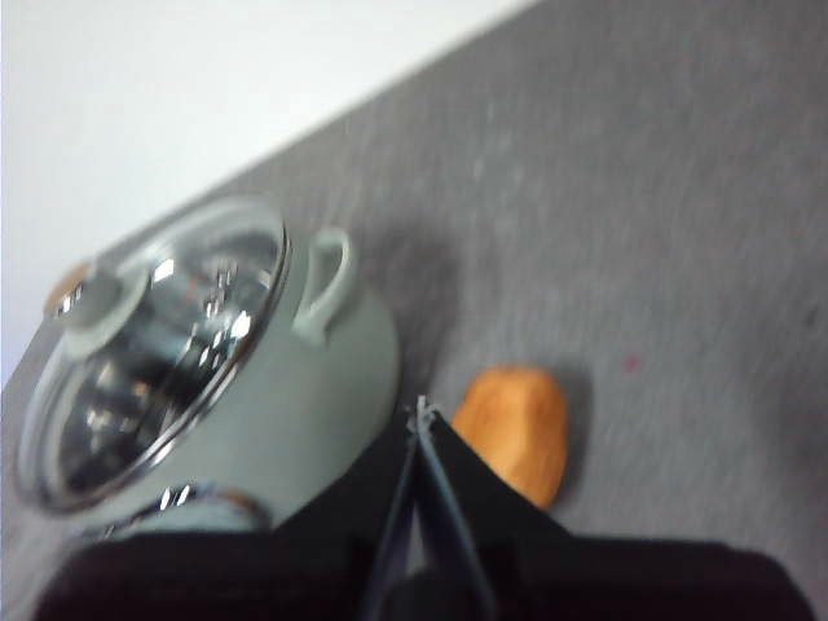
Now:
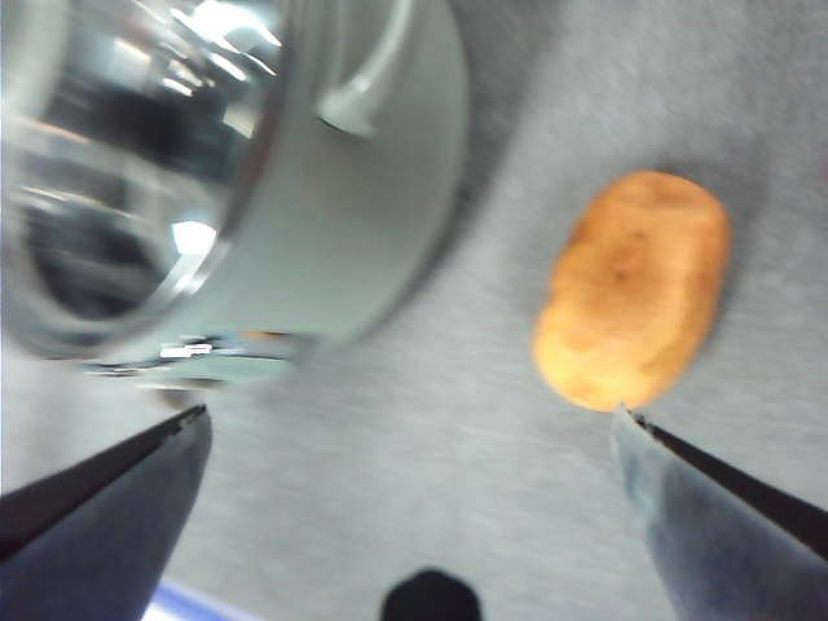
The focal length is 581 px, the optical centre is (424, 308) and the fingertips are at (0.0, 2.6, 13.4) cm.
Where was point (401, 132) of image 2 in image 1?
[347, 357]
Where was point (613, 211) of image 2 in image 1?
[480, 385]
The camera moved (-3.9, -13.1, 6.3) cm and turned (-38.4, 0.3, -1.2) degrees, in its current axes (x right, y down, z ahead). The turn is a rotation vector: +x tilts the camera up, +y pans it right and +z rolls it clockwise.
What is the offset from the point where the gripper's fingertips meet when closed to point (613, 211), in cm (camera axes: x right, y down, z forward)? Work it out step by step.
In image 1: (480, 385)
Lens distortion: small
With the camera's turn undone = (480, 385) rotated by (38.4, -0.3, 1.2) degrees = (488, -37)
Disparity in y = -37 - 211 = -248 px
Pixels from centre = -37 - 308 = -345 px
Depth = (focal length * move down - pixels from centre * move ahead) / disparity = (581 * (-13.1) - (-345) * 6.3) / (-248) = (-7611.1 - (-2173.5)) / (-248) = -5437.6 / (-248) = 21.9 cm
Right of the camera = (x - centre x) * depth / focal length = (613 - 424) * 21.9 / 581 = 7.1 cm
Down from the camera = (y - centre y) * depth / focal length = (211 - 308) * 21.9 / 581 = -3.7 cm
Offset = (right, down, depth) - fingertips = (7.1, -3.7, 21.9) - (0.0, 2.6, 13.4) = (7.1, -6.3, 8.5) cm
Would the fingertips close on that exact spot? no
